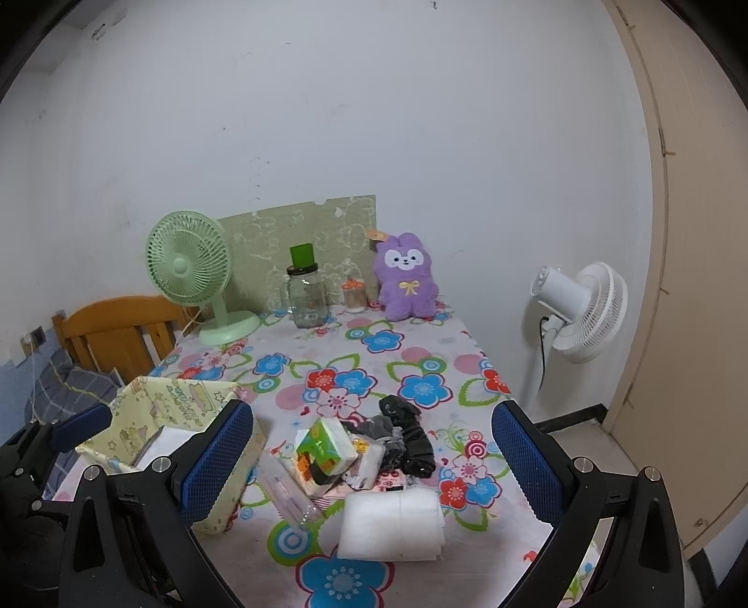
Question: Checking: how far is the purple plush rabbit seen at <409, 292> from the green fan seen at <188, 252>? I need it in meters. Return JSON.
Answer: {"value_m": 0.482}

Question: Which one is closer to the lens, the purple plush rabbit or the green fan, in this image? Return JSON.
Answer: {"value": "green fan"}

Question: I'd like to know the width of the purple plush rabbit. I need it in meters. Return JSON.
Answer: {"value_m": 0.120}

